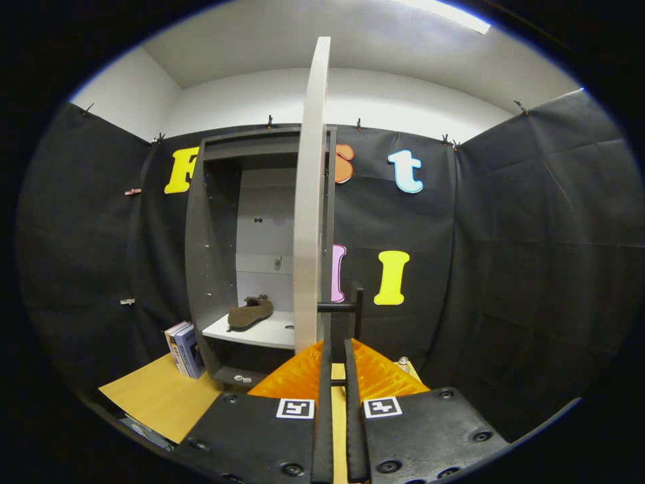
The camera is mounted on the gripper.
The surface at [340, 259] is at a depth of 0.907 m.
Given the shoe located at [250, 313] and the surface at [265, 91], the farther one from the lens is the surface at [265, 91].
The cabinet located at [209, 228] appears at a camera distance of 0.580 m.
The camera depth at the surface at [214, 236] is 0.611 m.
